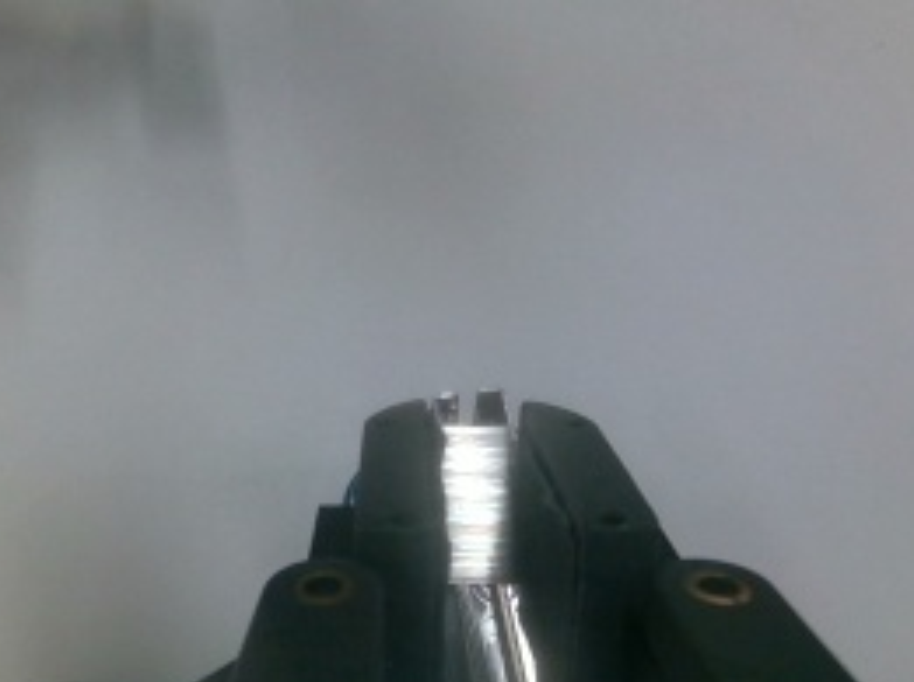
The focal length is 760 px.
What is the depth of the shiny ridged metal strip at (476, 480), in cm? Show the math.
True size ≈ 2.0 cm
Opposite edges: (476, 424), (476, 582)
Apparent size = 582 - 424 = 158 px
Depth = focal length * true size / apparent size = 760 * 2.0 / 158 = 9.6 cm
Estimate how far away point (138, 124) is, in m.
0.262
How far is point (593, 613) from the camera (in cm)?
7.7
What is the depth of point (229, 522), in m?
0.183
